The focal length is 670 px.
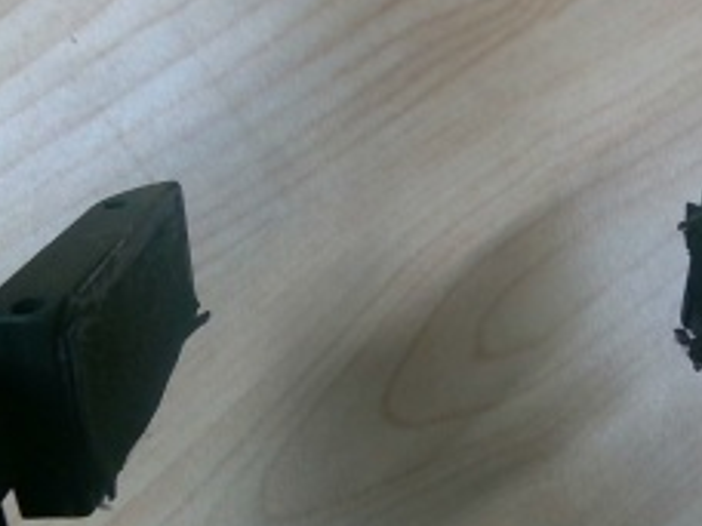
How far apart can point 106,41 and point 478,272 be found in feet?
0.289

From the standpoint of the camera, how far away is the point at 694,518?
124mm

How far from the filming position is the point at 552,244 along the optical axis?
0.128 meters

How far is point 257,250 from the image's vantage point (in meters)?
0.133

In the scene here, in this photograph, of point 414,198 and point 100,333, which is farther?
point 414,198

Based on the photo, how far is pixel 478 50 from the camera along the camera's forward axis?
0.131 meters

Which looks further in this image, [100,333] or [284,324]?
[284,324]

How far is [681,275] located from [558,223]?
0.085 ft

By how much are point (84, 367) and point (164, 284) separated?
25 mm

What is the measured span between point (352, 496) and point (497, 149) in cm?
7.3

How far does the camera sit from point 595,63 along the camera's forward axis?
129 mm

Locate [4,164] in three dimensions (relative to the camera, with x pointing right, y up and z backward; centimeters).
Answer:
(-6.9, 2.0, -13.7)

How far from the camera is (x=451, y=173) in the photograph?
0.428ft

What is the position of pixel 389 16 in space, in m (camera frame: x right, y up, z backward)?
(0.008, 0.050, -0.133)

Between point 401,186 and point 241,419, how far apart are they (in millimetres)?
55

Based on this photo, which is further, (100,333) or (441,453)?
(441,453)

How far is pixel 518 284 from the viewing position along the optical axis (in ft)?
0.421

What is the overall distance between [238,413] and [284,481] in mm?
16

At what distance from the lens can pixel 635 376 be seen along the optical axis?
0.126 metres

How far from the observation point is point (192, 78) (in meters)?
0.135

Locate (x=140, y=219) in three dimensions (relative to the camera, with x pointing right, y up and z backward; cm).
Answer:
(-2.9, 0.6, -9.4)
